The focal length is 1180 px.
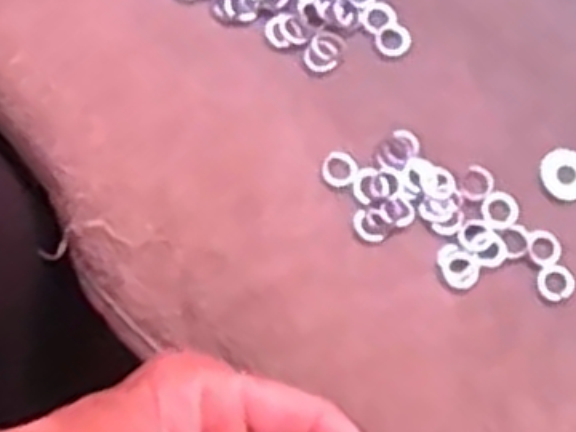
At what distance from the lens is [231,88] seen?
398 mm

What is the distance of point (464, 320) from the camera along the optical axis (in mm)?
382

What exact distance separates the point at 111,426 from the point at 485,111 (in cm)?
17.2

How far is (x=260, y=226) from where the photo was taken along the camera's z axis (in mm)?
386

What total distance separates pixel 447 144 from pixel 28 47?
5.71 inches

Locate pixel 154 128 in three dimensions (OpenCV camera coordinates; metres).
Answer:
(-0.044, -0.028, 0.385)

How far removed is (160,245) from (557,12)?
162 millimetres

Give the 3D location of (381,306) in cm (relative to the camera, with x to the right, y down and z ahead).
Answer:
(3.1, 3.0, 38.4)

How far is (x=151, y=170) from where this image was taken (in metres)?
0.382

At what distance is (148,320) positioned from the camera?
1.263 ft

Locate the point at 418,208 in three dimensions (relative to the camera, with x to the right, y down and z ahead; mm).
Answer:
(43, -2, 392)

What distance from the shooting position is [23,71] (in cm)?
39.6

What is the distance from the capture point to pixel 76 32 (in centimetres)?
39.8

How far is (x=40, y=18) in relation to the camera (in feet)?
1.315

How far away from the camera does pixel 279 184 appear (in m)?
0.391
